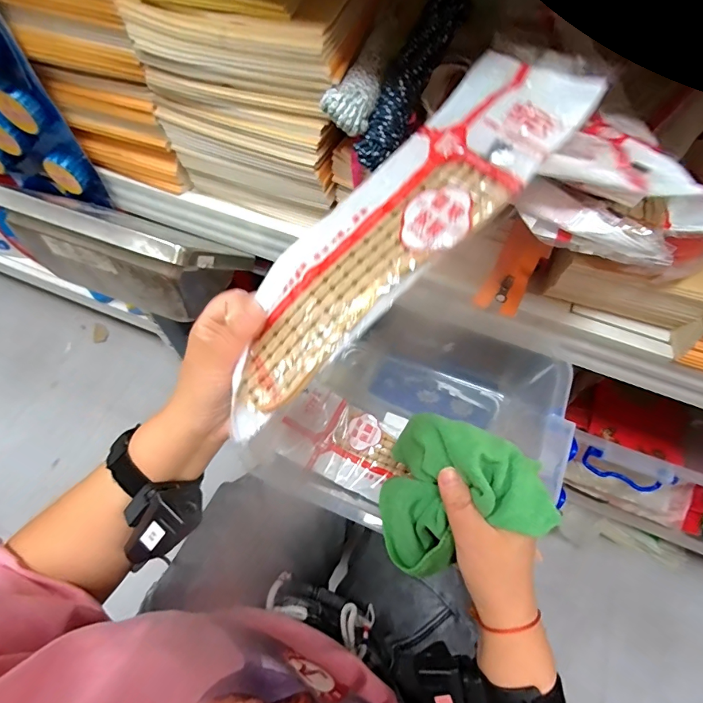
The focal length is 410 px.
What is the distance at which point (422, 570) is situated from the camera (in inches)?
13.40

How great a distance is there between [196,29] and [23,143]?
326mm

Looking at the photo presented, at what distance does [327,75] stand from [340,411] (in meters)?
0.363

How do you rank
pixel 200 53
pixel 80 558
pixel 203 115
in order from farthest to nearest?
pixel 203 115, pixel 200 53, pixel 80 558

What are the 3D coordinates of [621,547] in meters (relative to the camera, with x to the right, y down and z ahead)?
(0.571, 0.413, 0.877)

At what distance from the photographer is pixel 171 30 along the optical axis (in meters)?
0.349

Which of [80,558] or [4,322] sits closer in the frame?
[80,558]

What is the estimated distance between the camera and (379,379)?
79.3 cm

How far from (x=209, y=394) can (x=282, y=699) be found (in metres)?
0.194

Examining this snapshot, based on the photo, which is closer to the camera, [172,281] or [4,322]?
[172,281]

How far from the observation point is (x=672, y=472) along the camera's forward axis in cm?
54.3

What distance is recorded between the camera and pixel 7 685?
18.4 cm

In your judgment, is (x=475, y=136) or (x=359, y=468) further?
(x=359, y=468)

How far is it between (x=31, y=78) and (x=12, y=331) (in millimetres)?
1028

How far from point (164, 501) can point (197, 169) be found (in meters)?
0.380

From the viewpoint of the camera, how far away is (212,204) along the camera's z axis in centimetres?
51.6

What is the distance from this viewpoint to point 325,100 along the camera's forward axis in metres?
0.333

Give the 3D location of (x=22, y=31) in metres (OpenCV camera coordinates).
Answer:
(-0.318, -0.309, 0.401)

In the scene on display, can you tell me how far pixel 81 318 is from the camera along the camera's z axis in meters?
1.182

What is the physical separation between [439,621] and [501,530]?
0.724 feet

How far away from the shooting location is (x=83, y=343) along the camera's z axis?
1.157m

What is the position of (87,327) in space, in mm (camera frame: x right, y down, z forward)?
(-745, -69, 1172)

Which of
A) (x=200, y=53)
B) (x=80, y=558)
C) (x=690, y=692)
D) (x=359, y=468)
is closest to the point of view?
(x=80, y=558)
